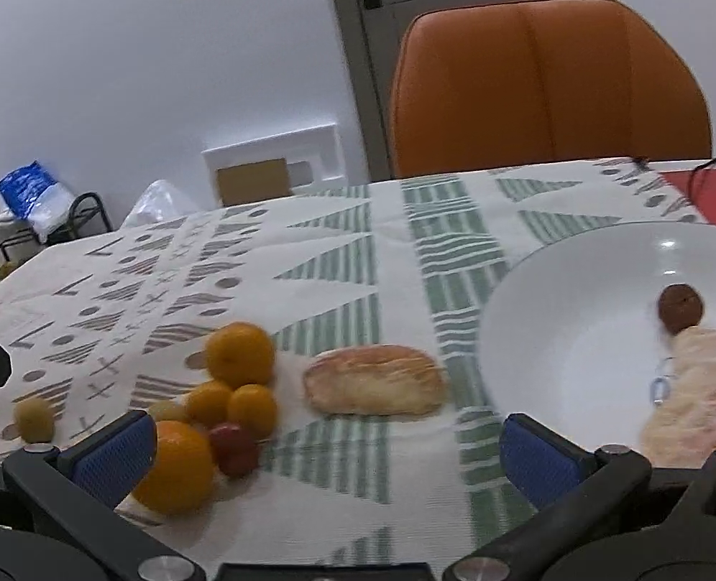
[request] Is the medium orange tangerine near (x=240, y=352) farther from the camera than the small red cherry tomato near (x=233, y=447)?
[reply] yes
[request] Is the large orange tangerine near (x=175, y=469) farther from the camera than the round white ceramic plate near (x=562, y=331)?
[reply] no
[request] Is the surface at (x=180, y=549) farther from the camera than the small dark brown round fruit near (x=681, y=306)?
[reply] no
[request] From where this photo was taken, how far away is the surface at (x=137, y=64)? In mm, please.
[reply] around 1578 mm
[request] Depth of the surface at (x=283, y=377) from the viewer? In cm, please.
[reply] around 28.0 cm
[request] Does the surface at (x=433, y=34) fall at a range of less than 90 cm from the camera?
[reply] yes
